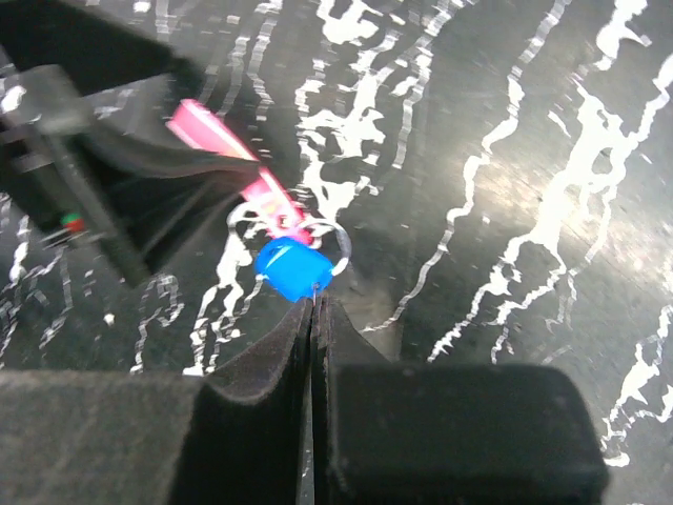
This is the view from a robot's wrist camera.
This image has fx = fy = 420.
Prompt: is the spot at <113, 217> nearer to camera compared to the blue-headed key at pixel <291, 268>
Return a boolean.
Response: true

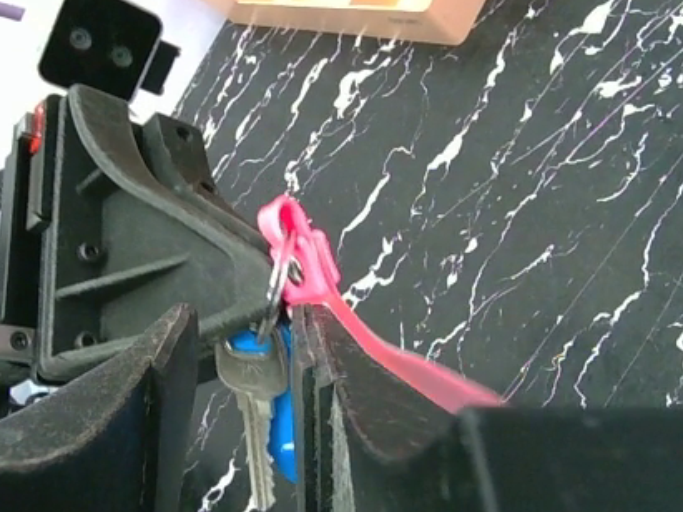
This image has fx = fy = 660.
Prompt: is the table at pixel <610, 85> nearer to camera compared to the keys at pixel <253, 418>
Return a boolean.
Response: false

